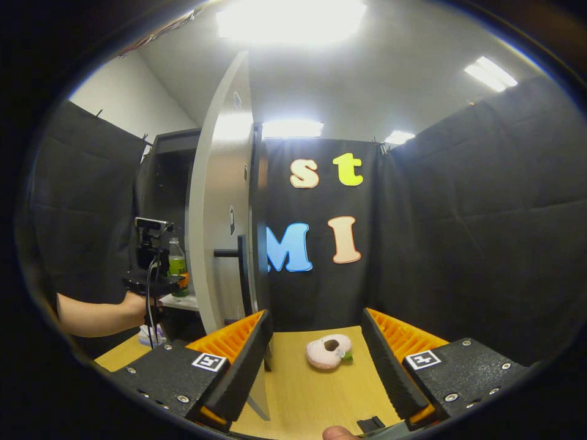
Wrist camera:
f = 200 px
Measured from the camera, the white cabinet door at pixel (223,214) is 25.5cm away.
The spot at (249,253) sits 49.4cm from the camera.
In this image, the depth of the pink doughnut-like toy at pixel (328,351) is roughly 49.8cm.
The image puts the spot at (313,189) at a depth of 115.6cm.
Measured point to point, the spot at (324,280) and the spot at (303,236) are 28.9cm apart.
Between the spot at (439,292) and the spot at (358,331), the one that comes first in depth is the spot at (439,292).
